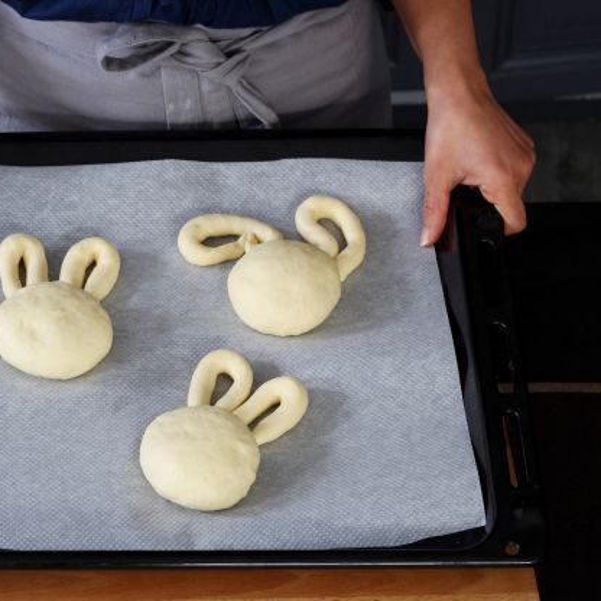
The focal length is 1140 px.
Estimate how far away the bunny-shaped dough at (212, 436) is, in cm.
94.6
